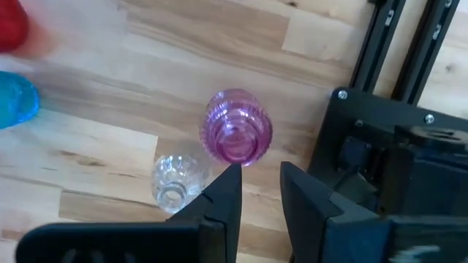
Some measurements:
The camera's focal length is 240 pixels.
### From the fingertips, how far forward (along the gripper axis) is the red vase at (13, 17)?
about 16cm

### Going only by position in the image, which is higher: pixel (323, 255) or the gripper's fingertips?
the gripper's fingertips

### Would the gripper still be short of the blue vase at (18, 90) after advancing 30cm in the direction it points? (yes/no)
no

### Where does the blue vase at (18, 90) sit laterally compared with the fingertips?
left by 24cm

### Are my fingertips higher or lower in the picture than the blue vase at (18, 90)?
lower

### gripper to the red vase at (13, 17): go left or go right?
left

